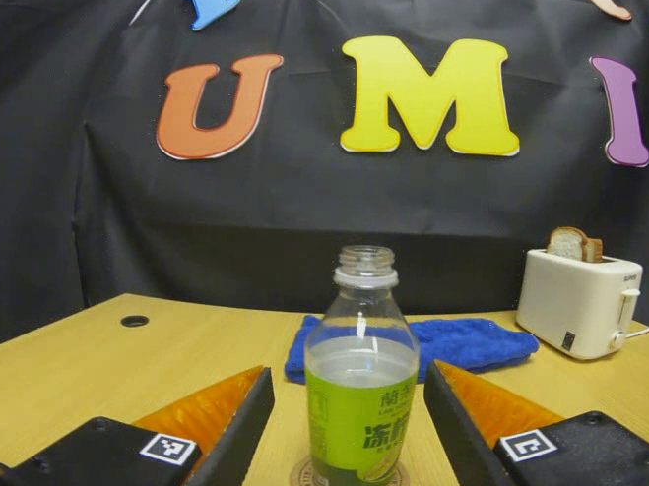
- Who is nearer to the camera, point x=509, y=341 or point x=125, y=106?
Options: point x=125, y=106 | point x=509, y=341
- point x=509, y=341
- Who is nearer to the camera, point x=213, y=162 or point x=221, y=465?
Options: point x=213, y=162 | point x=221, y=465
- point x=221, y=465
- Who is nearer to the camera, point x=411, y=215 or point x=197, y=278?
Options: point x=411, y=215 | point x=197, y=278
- point x=411, y=215
